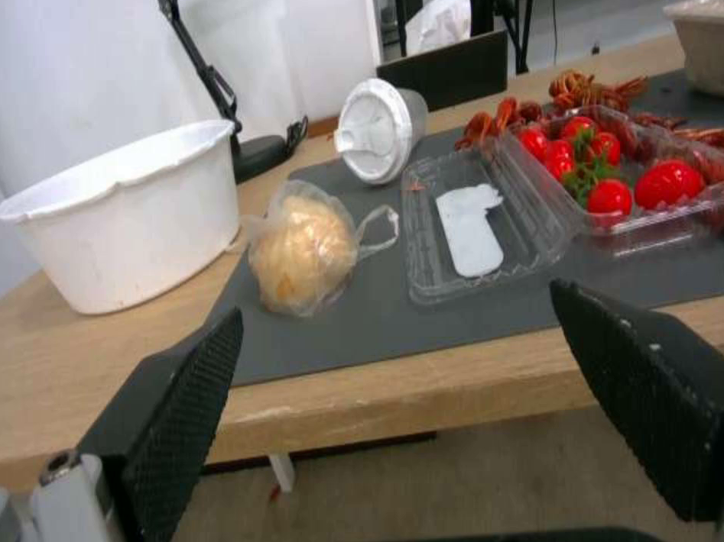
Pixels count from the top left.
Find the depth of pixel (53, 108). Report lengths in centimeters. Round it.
Approximately 83 centimeters

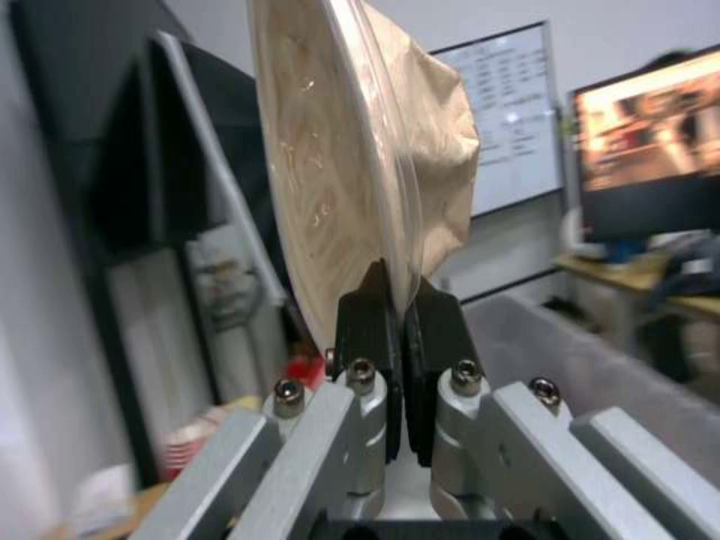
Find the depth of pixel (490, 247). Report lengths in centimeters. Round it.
Approximately 297 centimeters

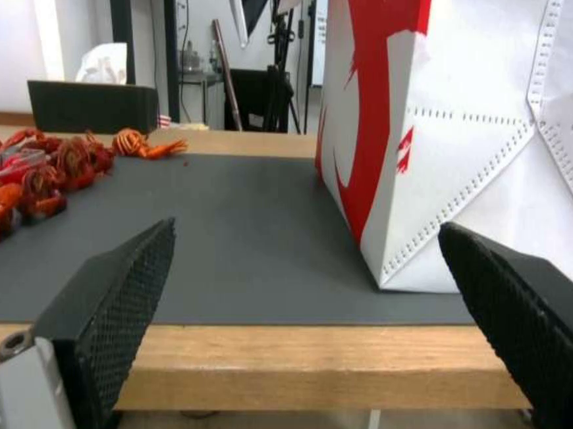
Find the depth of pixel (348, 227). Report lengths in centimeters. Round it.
Approximately 32 centimeters

